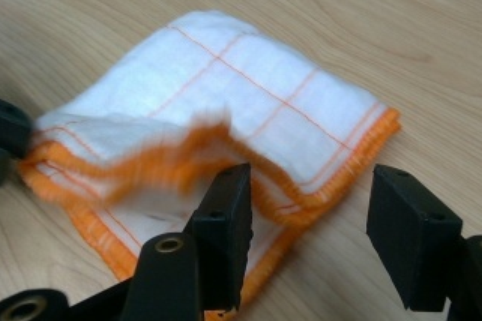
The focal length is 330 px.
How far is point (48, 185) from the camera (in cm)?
14.4
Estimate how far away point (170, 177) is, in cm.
10.9
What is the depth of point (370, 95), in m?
0.160
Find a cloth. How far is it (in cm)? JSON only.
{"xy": [213, 99], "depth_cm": 15.8}
